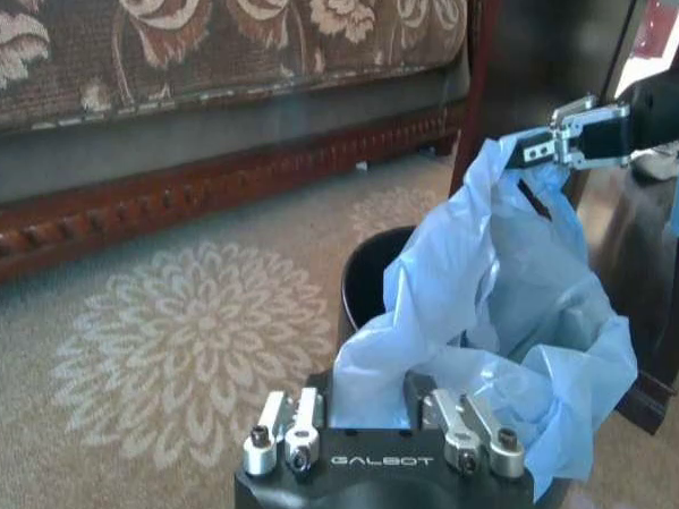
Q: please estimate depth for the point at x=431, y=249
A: 10.6 in
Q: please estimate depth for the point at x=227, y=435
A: 20.1 in
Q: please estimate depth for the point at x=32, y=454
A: 18.5 in
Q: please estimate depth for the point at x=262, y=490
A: 4.5 in
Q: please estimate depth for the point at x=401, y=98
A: 43.3 in
